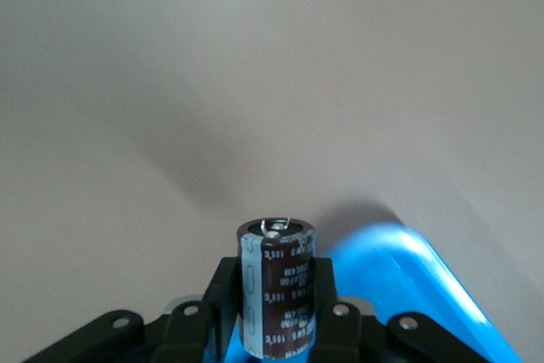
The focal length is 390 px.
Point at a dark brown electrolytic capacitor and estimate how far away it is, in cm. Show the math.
Pixel: (276, 289)
Edge pixels: (276, 218), (276, 359)
Span in the image = 359 - 218 = 141 px
Real span ≈ 5.1 cm
Depth = focal length × real span / span in the image = 390 × 5.1 / 141 = 14.1 cm
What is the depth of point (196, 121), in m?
0.25
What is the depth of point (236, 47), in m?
0.24
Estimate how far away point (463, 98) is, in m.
0.26
